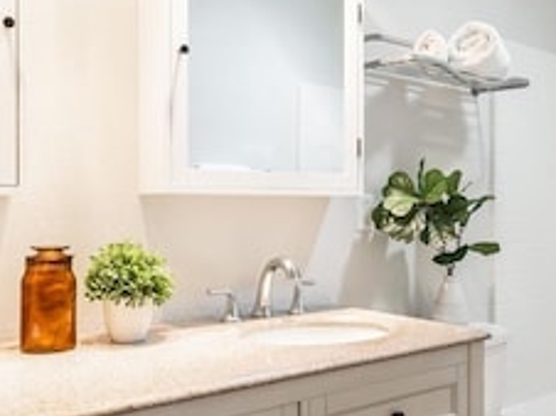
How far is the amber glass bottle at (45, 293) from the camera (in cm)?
127.4
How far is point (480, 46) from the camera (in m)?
2.029
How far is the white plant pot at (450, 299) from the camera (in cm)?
201.9
